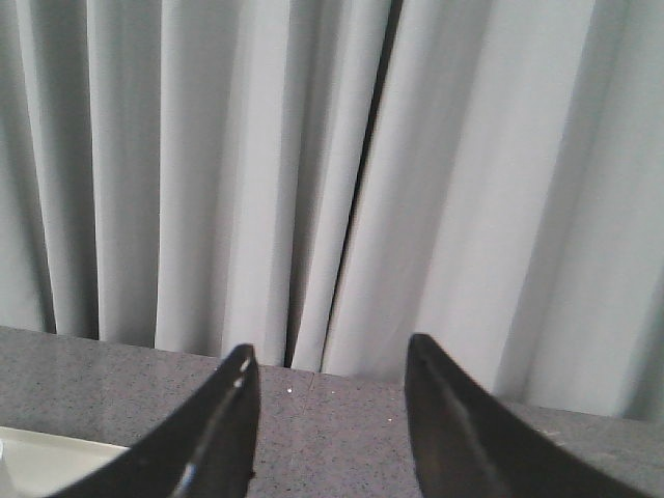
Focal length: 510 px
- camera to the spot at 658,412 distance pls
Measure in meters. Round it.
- 0.70 m
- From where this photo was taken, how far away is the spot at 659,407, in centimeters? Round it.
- 70 cm
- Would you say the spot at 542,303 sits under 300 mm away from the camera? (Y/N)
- N
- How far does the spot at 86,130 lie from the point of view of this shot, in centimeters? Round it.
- 69 cm
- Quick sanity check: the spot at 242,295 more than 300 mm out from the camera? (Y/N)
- Y
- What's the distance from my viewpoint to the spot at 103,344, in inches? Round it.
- 28 in
